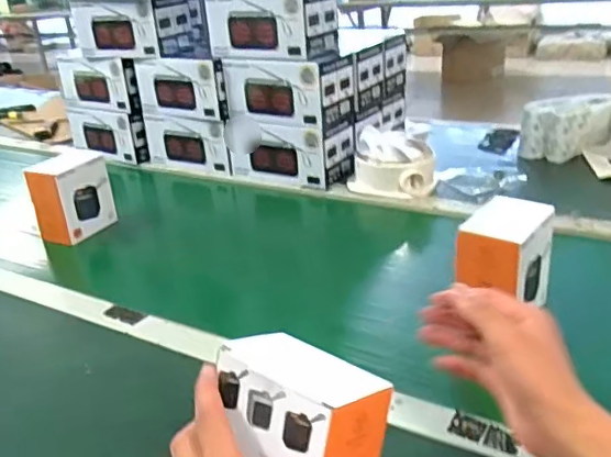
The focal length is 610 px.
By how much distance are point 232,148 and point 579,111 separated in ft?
1.88

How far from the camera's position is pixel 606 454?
35.6 centimetres

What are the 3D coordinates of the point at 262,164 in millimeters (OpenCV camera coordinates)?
(-72, -107, 1010)

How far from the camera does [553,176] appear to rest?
99.3cm

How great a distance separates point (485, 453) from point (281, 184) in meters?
0.62

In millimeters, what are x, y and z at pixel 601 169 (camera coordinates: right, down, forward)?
(474, -94, 974)

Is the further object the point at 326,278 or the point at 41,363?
the point at 326,278

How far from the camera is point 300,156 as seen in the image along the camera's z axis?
3.200 feet

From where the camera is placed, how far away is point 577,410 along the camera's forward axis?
374 mm

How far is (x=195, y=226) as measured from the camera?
113.9cm

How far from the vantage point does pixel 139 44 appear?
1.04 meters

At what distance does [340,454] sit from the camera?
35.2cm

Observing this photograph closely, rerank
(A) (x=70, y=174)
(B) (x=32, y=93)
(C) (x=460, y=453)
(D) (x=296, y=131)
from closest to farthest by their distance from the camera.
(C) (x=460, y=453) → (A) (x=70, y=174) → (D) (x=296, y=131) → (B) (x=32, y=93)

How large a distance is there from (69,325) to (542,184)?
72.8 centimetres

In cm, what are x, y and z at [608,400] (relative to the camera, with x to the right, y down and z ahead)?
(37.5, 21.3, 75.5)

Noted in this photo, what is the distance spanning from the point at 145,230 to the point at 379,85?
52.9cm

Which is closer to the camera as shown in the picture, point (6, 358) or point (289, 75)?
point (6, 358)

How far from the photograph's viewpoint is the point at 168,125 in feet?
3.57

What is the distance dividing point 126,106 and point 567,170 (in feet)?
2.55

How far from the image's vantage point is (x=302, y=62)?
3.030ft

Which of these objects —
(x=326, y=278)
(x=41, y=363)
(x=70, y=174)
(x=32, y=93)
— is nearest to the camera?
(x=41, y=363)

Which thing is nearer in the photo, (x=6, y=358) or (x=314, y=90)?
(x=6, y=358)

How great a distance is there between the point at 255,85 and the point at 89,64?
0.36m
